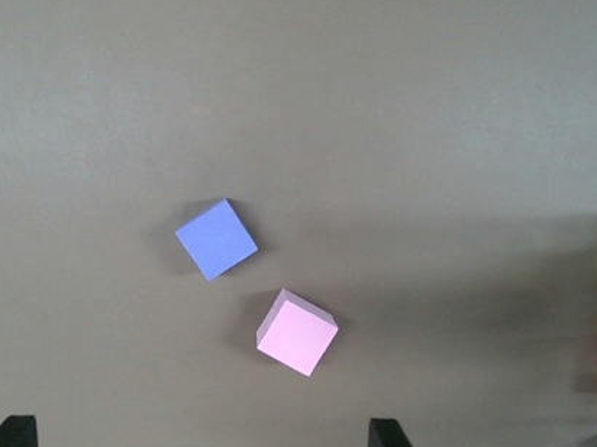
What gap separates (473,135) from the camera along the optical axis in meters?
0.643

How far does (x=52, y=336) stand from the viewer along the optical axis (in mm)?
605

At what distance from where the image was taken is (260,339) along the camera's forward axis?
583 millimetres

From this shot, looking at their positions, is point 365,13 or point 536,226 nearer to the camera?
point 365,13

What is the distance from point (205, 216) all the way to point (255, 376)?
20.7cm

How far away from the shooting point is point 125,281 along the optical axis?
0.609 meters

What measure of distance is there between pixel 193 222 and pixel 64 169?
163mm

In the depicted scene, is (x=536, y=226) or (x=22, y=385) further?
(x=536, y=226)

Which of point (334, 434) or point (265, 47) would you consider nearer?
point (265, 47)

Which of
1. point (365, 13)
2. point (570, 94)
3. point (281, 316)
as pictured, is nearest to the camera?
point (281, 316)

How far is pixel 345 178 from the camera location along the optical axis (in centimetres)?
63.0

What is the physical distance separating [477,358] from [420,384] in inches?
2.84

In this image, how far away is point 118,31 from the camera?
1.904 feet

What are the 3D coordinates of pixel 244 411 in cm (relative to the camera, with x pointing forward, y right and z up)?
(64.3, -6.4, -21.9)

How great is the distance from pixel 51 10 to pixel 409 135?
1.329 feet

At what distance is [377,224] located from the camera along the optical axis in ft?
2.099

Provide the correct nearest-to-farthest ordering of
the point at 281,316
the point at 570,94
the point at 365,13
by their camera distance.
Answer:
1. the point at 281,316
2. the point at 365,13
3. the point at 570,94

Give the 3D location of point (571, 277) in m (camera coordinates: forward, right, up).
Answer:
(0.676, 0.311, -0.062)

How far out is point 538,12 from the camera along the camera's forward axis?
637mm

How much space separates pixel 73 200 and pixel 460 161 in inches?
16.86

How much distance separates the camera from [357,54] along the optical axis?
61.7 cm

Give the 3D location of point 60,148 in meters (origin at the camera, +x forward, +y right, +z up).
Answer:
(0.585, -0.258, 0.082)

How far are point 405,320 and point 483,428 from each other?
0.167m
